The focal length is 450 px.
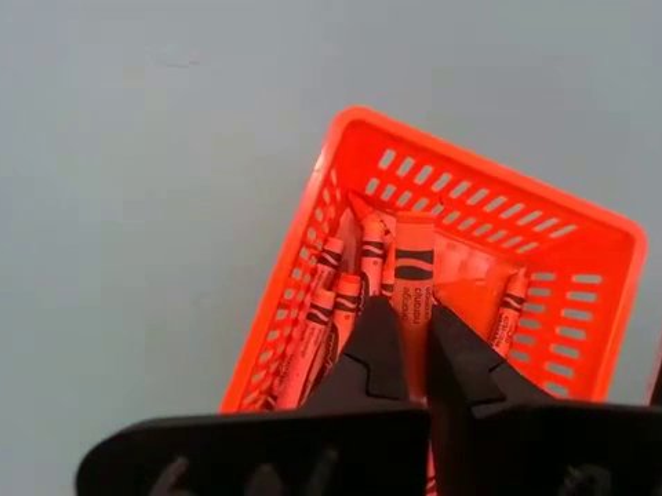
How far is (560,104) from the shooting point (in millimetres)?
203

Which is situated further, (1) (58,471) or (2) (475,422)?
(1) (58,471)

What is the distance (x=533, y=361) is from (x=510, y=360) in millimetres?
13

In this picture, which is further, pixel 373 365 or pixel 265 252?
pixel 265 252

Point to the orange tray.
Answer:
[573, 298]

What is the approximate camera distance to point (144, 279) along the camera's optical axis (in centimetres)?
19.0

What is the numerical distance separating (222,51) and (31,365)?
0.15 metres

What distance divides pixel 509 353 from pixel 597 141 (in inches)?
4.33

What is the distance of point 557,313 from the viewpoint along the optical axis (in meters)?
0.17

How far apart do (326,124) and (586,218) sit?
11.3 centimetres

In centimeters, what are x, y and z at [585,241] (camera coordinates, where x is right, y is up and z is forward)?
(9.4, 0.2, 15.6)

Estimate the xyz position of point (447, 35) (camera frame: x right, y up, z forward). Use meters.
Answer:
(0.055, 0.100, 0.204)

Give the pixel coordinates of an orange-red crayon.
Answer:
(415, 269)

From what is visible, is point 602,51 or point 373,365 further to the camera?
point 602,51

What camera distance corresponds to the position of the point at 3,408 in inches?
7.25

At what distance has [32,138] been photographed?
19.4cm

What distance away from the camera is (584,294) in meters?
0.16

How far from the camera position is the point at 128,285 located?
0.19 metres

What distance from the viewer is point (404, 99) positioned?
0.659ft
